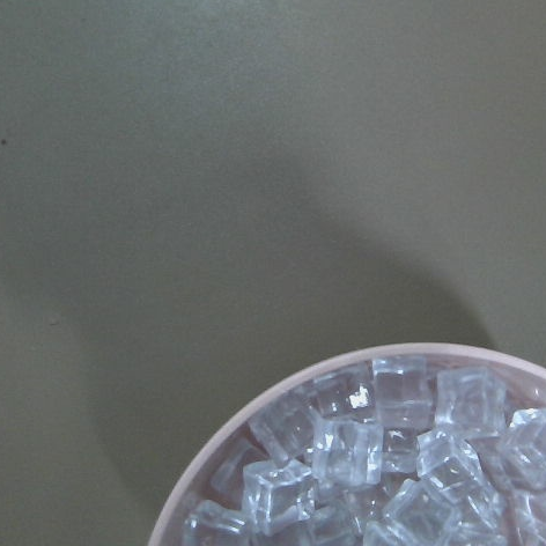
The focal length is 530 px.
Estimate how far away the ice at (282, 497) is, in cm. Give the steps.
Physical span ~ 2.9 cm
Endpoints: (243, 497), (314, 497)
Span in pixels = 314 - 243 = 71 px
Depth = focal length * physical span / span in pixels = 530 * 2.9 / 71 = 21.6 cm
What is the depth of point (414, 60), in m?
0.278
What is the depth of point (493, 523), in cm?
23.3
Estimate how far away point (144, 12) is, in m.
0.273
